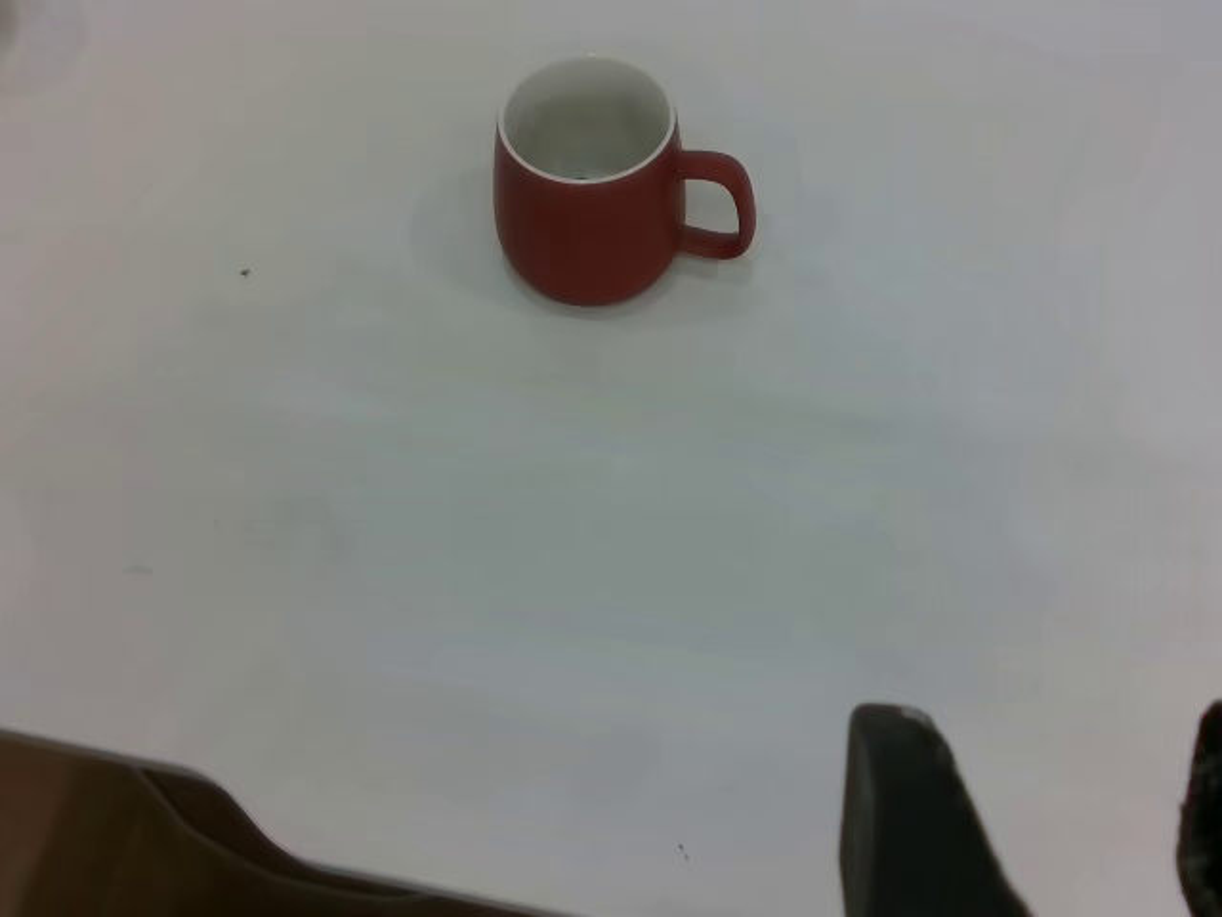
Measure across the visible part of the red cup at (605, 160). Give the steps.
Real size ~ 11.0 cm
Opposite edges: (568, 60), (652, 283)
Apparent size = sqrt((652 - 568)**2 + (283 - 60)**2) = 238 px
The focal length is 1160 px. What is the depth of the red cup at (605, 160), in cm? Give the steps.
Distance from the camera = focal length * real size / apparent size = 1160 * 11.0 / 238 = 53.6 cm
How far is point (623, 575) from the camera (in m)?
0.51
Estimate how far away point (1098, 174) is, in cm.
60.6
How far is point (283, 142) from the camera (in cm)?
63.5
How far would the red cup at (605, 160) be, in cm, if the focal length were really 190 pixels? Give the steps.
Distance from the camera = focal length * real size / apparent size = 190 * 11.0 / 238 = 8.8 cm
